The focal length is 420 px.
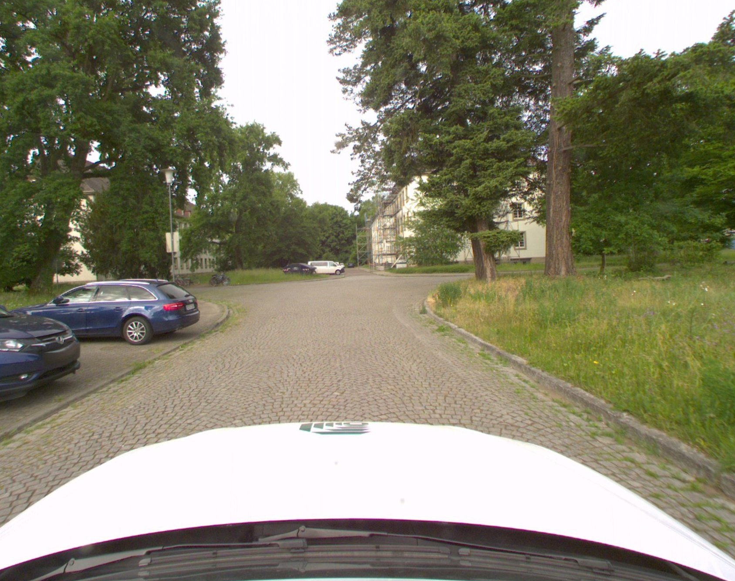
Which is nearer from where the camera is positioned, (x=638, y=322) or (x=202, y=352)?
(x=638, y=322)

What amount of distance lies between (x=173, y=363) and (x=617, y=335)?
6.91 m

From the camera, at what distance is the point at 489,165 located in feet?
52.7

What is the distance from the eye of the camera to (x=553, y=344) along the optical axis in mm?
6606

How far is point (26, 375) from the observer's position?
196 inches

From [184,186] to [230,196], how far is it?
23186mm

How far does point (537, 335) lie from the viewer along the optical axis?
7.24 m

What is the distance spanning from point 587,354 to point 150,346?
840cm

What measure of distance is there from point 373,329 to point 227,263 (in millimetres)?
62880

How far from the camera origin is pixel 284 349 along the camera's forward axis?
7800 mm

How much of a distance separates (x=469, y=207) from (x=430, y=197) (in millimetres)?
1600

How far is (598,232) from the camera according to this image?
53.1 feet

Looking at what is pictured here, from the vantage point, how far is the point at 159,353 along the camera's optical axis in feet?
27.3

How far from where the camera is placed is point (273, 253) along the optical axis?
7432 centimetres

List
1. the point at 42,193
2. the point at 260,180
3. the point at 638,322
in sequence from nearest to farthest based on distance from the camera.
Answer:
the point at 638,322 → the point at 42,193 → the point at 260,180

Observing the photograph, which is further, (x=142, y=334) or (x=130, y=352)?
(x=142, y=334)

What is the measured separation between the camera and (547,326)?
722 cm

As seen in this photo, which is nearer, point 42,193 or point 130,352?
point 130,352

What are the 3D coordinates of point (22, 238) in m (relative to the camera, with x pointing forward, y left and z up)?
(19.93, 17.66, 2.62)

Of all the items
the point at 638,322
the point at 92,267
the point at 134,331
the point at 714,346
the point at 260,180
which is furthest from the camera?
the point at 260,180

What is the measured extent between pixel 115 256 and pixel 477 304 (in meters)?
39.9

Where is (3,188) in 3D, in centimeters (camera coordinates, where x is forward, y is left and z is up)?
(2512, 2379, 655)

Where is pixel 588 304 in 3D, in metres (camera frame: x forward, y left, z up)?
(9.37, -4.57, -0.25)
